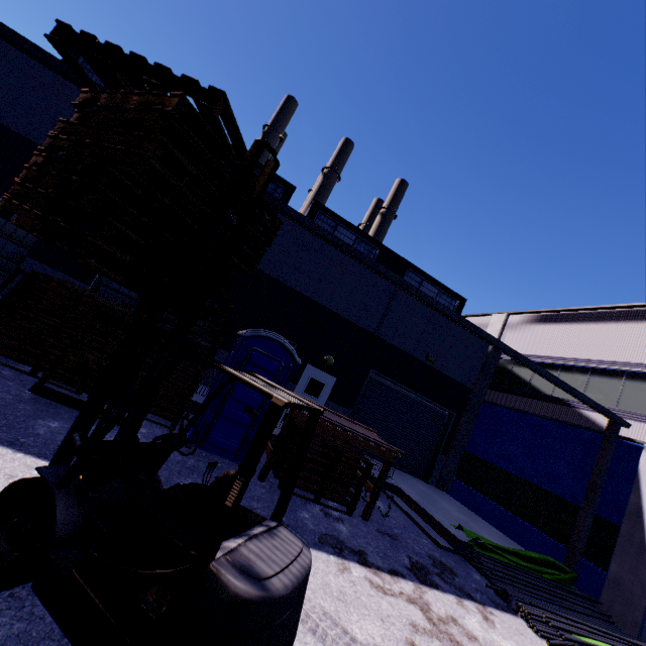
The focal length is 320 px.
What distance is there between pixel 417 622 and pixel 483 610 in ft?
7.95

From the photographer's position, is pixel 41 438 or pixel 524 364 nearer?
pixel 41 438

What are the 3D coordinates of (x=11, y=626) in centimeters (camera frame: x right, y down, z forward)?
(-219, 214, 228)

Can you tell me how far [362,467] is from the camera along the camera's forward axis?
7648mm

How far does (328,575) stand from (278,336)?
451cm

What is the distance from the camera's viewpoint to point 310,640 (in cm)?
342

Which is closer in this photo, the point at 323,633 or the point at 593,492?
the point at 323,633

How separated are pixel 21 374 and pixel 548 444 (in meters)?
16.5

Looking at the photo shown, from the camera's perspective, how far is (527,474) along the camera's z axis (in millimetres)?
12773

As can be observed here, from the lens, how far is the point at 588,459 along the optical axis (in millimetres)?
11227

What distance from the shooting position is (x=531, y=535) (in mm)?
11648

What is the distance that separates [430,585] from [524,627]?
2.10 metres

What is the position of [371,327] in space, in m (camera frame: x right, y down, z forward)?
(2.19, 0.20, 14.46)

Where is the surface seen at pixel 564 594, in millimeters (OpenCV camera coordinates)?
(6566, 7361, 8773)

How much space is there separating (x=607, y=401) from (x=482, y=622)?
9.97 m

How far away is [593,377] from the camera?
12.5m

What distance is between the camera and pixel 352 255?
301 inches

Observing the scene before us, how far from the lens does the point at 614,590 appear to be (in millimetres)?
9047

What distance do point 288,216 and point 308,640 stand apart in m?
6.93

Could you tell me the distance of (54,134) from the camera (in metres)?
3.61

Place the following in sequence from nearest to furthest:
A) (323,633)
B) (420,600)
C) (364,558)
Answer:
(323,633) < (420,600) < (364,558)

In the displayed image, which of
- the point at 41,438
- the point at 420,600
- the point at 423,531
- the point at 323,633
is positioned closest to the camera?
the point at 323,633
